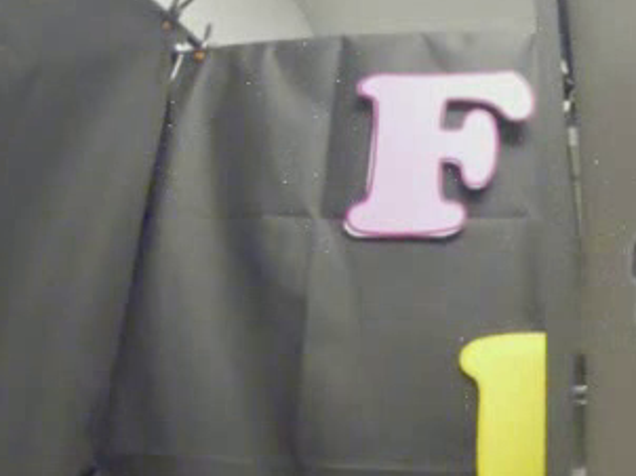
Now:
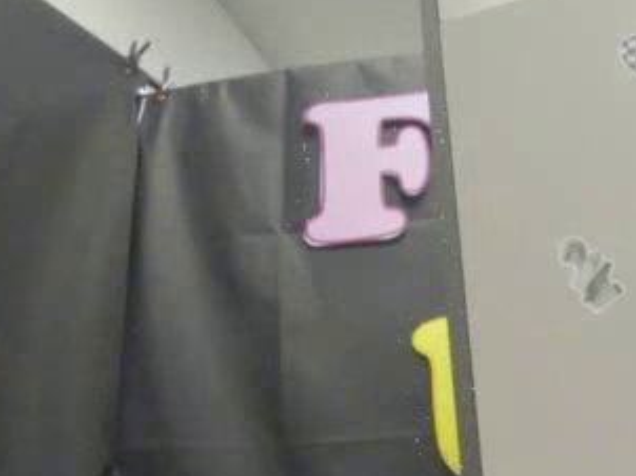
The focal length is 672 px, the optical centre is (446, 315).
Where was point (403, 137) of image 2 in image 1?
[469, 122]
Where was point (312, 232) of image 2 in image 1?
[355, 221]
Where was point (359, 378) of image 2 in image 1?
[391, 396]
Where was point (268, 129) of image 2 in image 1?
[316, 100]
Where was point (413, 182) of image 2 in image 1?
[477, 173]
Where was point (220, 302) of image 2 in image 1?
[240, 291]
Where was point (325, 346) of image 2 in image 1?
[356, 356]
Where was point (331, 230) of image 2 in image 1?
[377, 220]
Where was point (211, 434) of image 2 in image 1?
[213, 446]
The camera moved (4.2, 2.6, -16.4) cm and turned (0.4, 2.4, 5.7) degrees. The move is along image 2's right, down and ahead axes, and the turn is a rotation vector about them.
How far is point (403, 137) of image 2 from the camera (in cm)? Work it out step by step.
Same point in image 1: (469, 122)
Lens distortion: too large to triangulate
Depth ≈ 121.4 cm
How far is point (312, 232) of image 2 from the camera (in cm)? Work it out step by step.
Same point in image 1: (355, 221)
Lens distortion: too large to triangulate
Depth ≈ 116.9 cm
